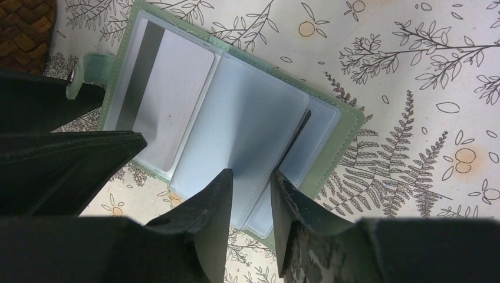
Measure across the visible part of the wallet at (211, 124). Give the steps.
True span ≈ 16.2 cm
Opposite edges: (109, 72), (324, 183)
Span in the image = √((324 − 109)² + (183 − 72)²) = 242 px
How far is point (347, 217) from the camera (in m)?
0.154
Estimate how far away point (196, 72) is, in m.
0.155
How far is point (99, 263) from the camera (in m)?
0.030
